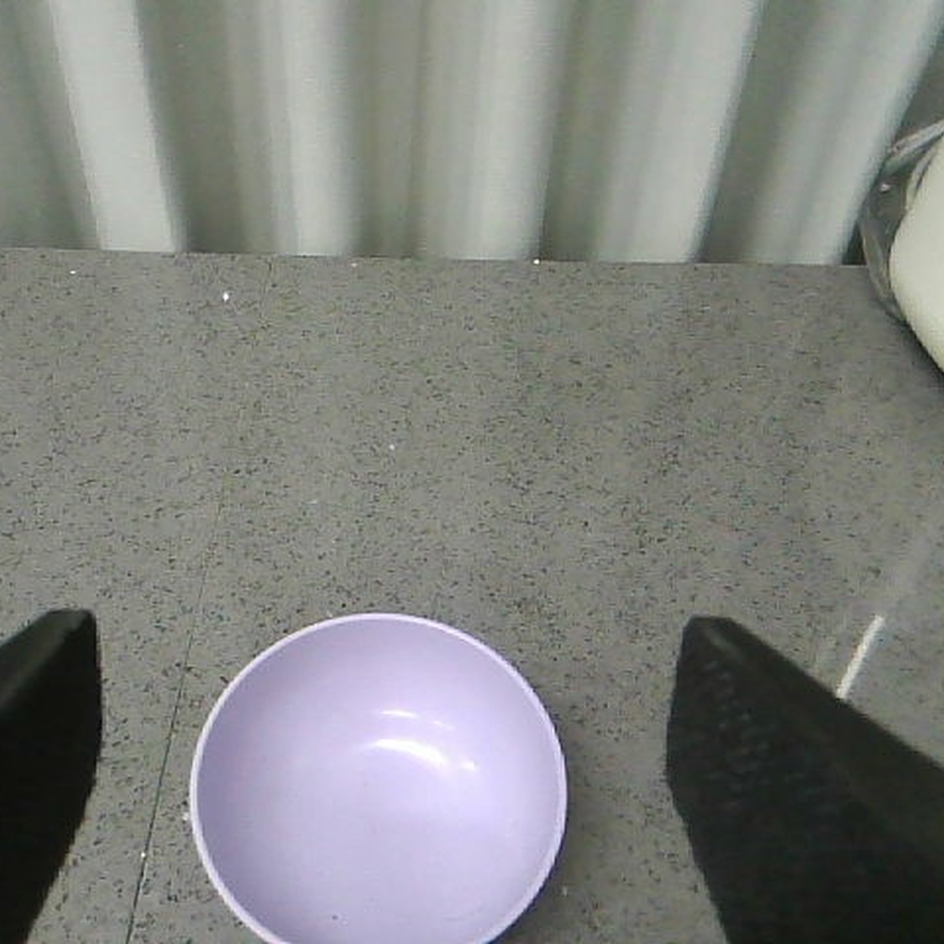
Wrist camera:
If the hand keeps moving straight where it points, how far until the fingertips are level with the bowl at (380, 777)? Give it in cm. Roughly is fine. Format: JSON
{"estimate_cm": 22}
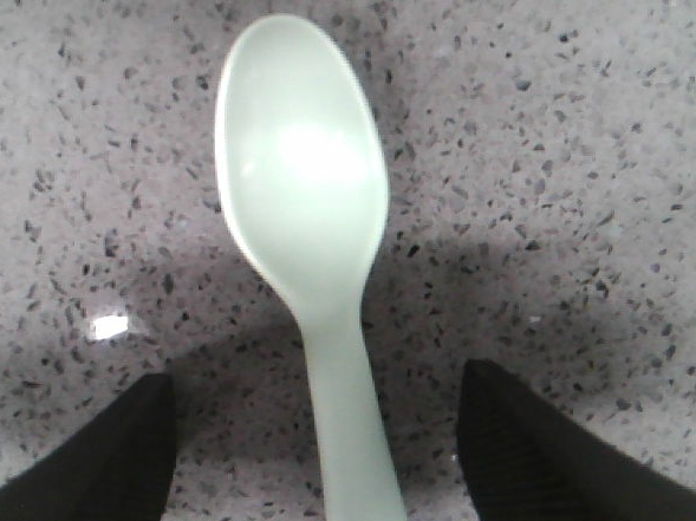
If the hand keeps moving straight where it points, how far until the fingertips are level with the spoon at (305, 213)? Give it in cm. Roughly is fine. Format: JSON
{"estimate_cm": 1}
